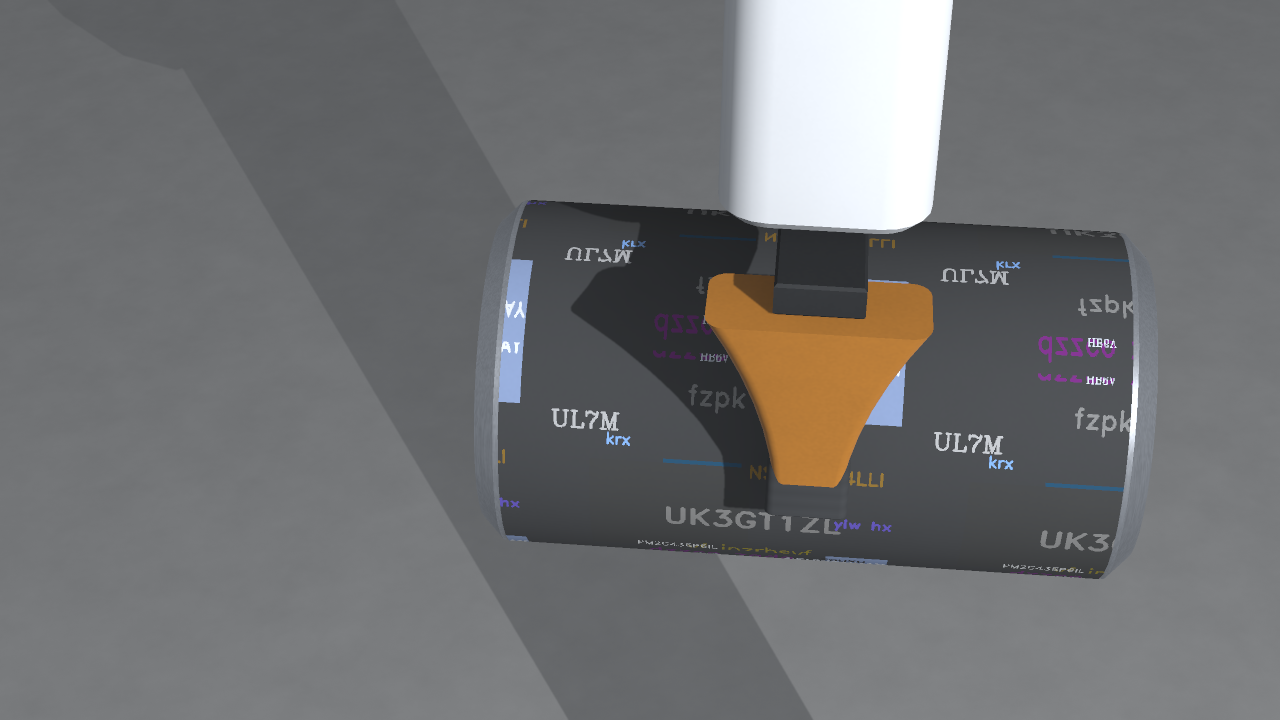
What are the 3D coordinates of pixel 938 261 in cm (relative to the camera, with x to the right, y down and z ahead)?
(5.4, -1.8, 40.3)

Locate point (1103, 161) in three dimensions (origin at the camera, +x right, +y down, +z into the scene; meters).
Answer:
(0.568, -0.243, 2.715)

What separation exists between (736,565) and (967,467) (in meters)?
1.735

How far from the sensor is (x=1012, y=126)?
2798 mm

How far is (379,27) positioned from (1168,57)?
1.088m

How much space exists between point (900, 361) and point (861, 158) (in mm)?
34

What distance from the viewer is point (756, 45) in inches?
13.77

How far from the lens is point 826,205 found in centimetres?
36.5

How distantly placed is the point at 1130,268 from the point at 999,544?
0.055 metres

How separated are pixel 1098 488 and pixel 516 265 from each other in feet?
0.367

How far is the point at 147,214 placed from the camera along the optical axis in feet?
8.946

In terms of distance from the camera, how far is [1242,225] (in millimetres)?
2577

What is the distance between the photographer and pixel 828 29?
0.346 meters

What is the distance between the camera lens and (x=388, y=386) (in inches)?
94.30

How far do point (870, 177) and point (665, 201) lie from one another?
7.656ft

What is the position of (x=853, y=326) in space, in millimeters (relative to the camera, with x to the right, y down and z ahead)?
(35, -5, 358)

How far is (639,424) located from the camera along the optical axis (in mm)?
396

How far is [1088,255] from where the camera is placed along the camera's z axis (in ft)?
1.327
